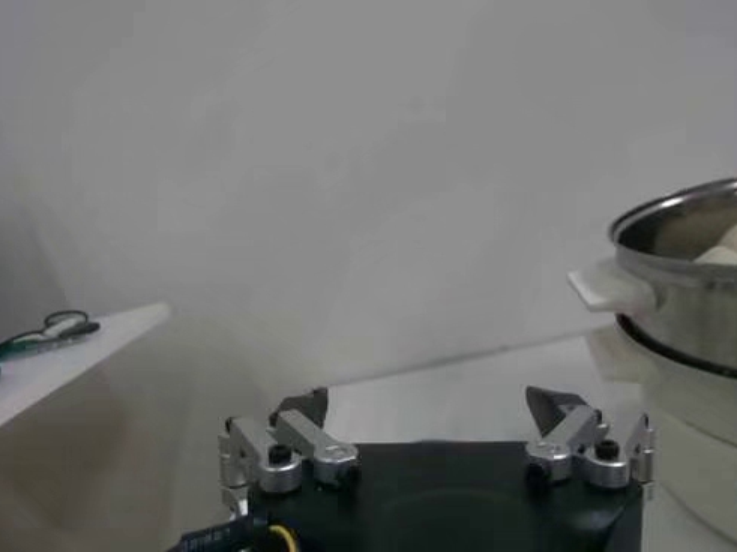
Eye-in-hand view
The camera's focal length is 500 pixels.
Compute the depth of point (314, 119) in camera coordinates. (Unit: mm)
703
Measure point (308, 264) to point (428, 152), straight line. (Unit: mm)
241
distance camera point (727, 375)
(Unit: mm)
279
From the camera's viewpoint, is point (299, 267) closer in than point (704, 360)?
No
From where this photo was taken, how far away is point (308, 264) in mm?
753
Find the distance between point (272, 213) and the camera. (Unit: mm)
743
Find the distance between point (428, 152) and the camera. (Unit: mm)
689
